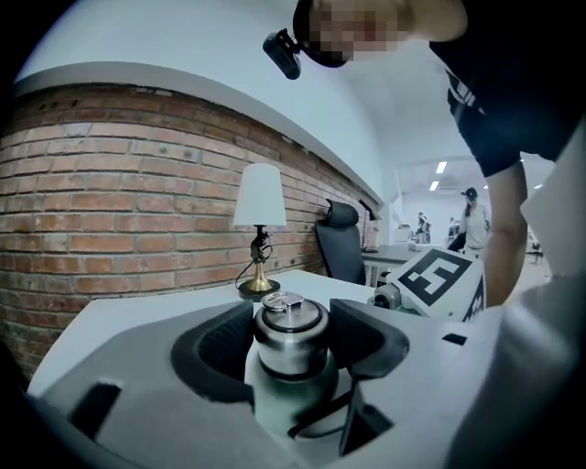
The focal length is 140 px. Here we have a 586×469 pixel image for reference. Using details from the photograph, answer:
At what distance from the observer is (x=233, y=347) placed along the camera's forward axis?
64 mm

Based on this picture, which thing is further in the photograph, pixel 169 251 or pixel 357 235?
pixel 357 235

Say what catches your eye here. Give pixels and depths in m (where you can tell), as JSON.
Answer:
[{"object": "brick wall", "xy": [109, 184]}, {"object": "dark office chair", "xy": [343, 246], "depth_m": 0.871}]

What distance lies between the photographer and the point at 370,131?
1627 millimetres

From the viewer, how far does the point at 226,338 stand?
6.0cm

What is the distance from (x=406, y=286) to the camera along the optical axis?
0.340ft

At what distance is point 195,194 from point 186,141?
20.2 cm

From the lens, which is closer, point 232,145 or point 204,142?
point 204,142

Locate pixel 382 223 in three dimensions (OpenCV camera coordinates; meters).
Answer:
(1.540, -0.179, 2.179)

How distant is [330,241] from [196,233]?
65.6 cm

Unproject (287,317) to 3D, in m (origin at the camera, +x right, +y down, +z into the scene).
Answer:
(-0.004, 0.052, 0.078)

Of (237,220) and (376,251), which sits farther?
(376,251)

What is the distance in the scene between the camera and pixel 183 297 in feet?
1.075

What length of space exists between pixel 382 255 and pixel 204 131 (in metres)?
1.497

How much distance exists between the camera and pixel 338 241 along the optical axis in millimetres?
844

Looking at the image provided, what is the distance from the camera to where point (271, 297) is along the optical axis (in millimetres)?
91

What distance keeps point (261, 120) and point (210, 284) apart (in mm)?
708

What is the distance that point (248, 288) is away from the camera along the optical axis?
39.0 centimetres
